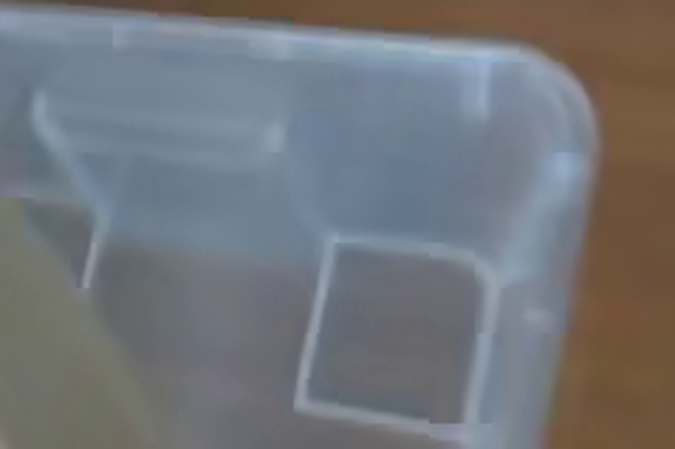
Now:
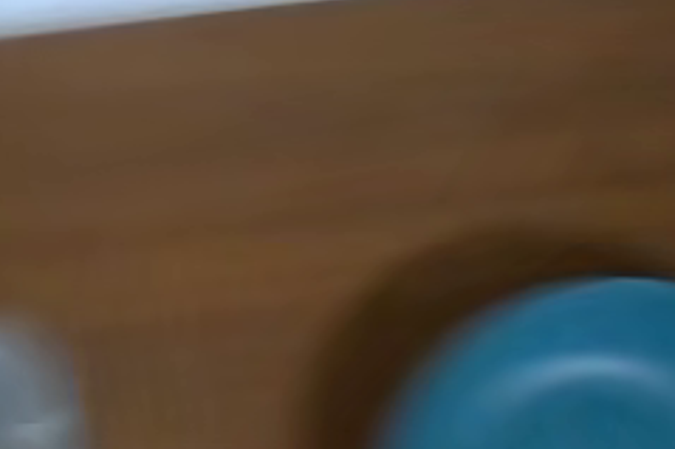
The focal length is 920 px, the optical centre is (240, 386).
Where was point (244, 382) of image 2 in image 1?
out of view
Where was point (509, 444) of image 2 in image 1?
out of view
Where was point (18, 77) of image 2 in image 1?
out of view
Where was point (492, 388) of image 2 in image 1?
out of view
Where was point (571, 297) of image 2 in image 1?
out of view
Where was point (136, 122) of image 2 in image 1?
out of view
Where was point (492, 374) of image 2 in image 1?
out of view
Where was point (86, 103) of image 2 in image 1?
out of view
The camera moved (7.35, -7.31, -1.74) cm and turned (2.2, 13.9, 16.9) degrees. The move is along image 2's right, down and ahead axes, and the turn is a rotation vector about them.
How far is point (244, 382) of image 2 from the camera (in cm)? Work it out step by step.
Same point in image 1: out of view, so can't triangulate
Depth ≈ 40.8 cm
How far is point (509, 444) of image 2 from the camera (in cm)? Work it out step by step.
Same point in image 1: out of view, so can't triangulate
Depth ≈ 39.7 cm
